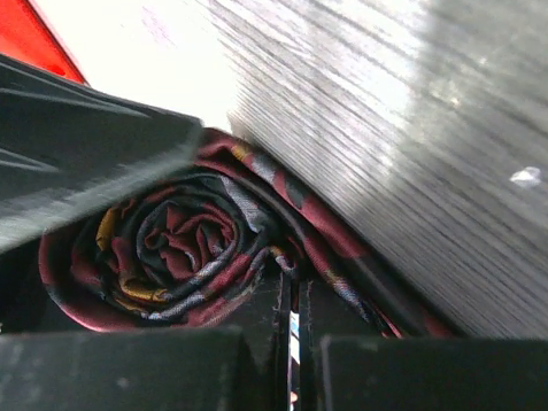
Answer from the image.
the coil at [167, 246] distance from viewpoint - 14 centimeters
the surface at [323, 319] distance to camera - 9 centimeters
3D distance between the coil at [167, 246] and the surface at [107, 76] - 19 centimeters
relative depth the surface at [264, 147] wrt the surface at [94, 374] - 8 centimeters
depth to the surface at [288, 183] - 11 centimeters
